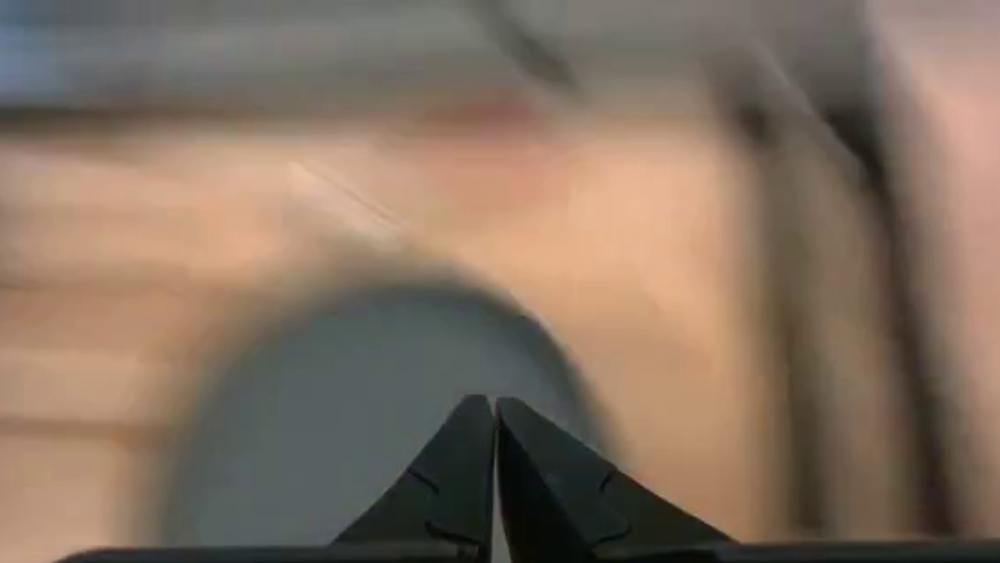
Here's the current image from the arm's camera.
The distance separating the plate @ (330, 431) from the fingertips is 0.25 m.
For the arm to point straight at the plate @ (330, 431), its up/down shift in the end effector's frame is 0.12 m down.
